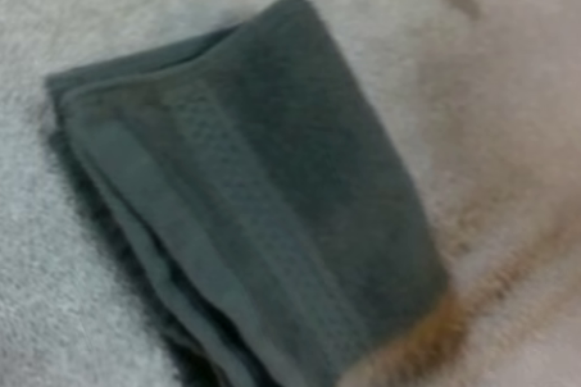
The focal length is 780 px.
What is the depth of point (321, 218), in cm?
32.7
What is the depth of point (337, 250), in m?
0.328
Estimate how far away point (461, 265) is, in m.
0.399
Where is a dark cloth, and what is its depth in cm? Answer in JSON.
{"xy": [235, 151], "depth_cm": 31.5}
